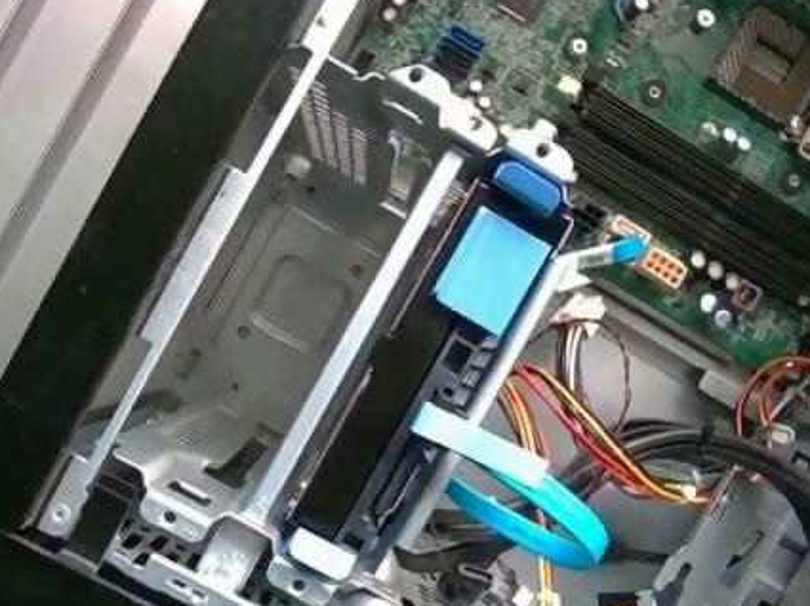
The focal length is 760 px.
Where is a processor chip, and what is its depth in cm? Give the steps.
Position in the image: (770, 65)
Edges: (747, 103), (795, 27)
Apparent size = √((795 - 747)² + (103 - 27)²) = 90 px
Actual size ≈ 4.0 cm
Depth = focal length × actual size / apparent size = 760 × 4.0 / 90 = 33.8 cm
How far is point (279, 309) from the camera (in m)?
0.34
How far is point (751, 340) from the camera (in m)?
0.34
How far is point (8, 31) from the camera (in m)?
0.33
